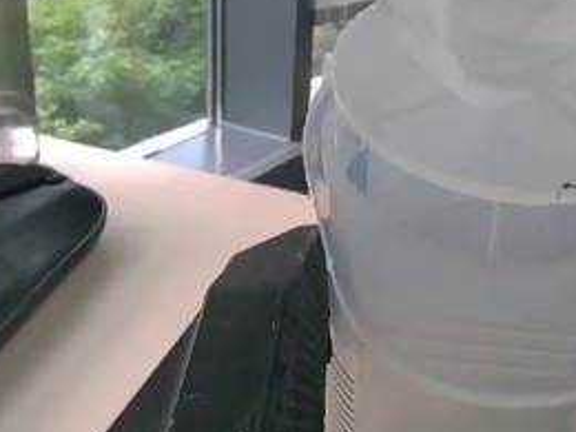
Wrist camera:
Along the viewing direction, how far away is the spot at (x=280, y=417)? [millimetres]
Depth: 70 millimetres.
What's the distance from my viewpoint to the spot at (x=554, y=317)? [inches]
Roughly 3.2 inches from the viewpoint.
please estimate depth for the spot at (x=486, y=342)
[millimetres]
The depth is 84 millimetres.
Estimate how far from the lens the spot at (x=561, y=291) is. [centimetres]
Its depth is about 8.0 centimetres.
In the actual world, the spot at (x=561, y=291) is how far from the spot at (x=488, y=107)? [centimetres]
I'd say 1.9 centimetres.
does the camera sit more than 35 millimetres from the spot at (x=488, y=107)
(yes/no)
yes
